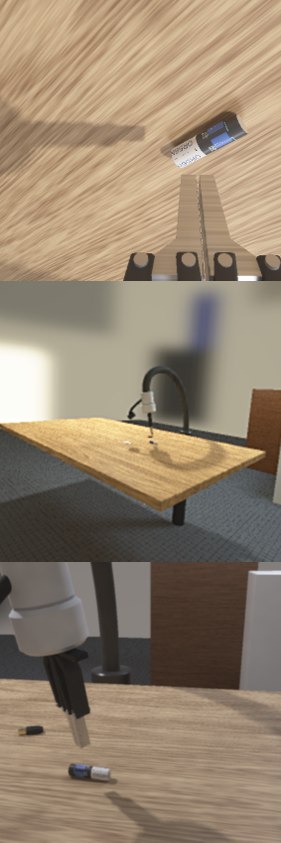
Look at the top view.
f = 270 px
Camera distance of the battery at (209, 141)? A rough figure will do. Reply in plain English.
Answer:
I'd estimate 0.16 m.
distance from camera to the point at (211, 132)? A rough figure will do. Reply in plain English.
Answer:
Estimated at 0.16 m.
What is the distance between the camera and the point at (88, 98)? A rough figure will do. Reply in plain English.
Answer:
Maybe 0.16 m.
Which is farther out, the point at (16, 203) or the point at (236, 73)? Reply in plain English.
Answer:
The point at (16, 203) is further.
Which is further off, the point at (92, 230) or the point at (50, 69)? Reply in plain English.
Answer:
I'd go with the point at (92, 230).
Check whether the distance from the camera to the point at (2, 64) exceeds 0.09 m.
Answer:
yes
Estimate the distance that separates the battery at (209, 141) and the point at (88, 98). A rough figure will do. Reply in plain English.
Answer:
0.08 m or so.
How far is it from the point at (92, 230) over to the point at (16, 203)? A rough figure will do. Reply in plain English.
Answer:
It comes to 0.07 m.
